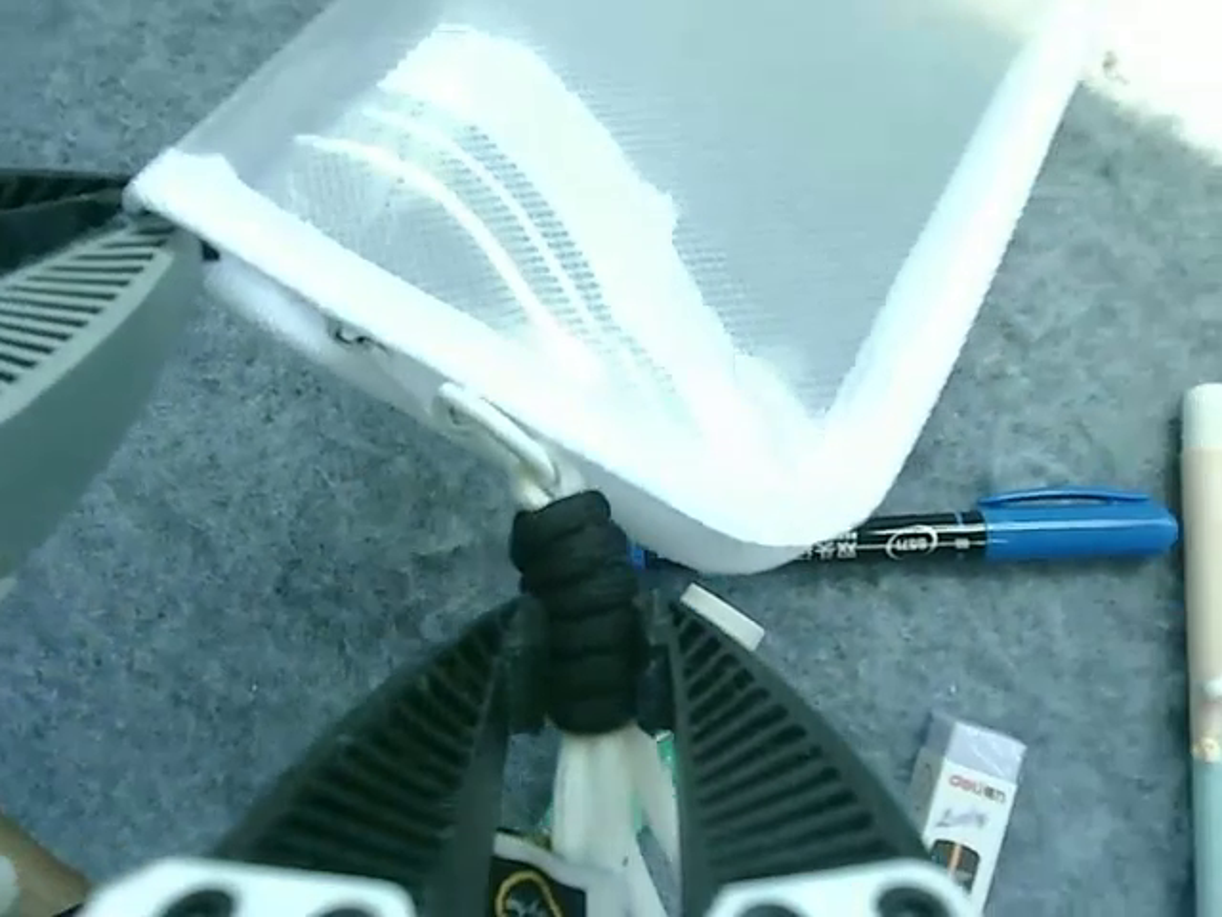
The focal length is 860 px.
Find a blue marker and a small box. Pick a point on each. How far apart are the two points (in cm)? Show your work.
Blue marker: pixel (993, 530), depth ~ 19.0 cm
Small box: pixel (959, 799), depth ~ 17.6 cm
Offset across the image ~ 5.5 cm
Depth offset = 19.0 - 17.6 = 1.4 cm
Straight-line distance = sqrt(offset across the image**2 + depth offset**2) = sqrt(5.5**2 + 1.4**2) = 5.7 cm
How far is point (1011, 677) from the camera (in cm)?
19.4
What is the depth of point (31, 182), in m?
0.131
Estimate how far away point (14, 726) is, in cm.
21.3
